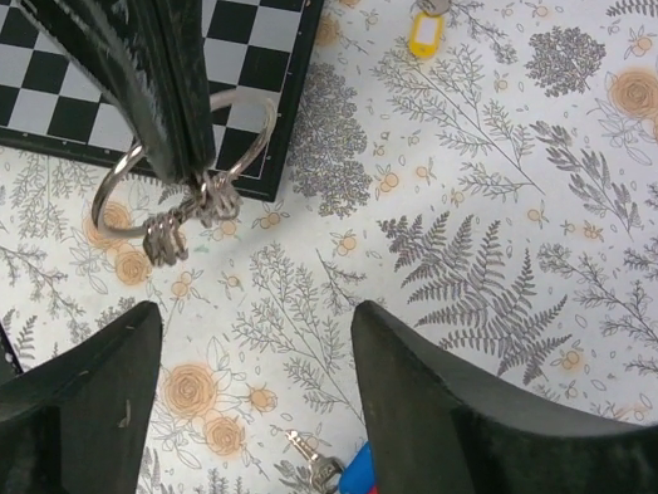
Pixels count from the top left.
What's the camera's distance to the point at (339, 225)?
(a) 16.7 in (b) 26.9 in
a
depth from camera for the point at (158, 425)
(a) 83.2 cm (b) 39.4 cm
b
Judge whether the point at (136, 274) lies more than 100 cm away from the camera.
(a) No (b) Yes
a
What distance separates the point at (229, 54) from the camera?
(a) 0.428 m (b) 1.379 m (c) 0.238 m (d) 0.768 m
a
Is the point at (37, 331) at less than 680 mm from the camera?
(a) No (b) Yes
b
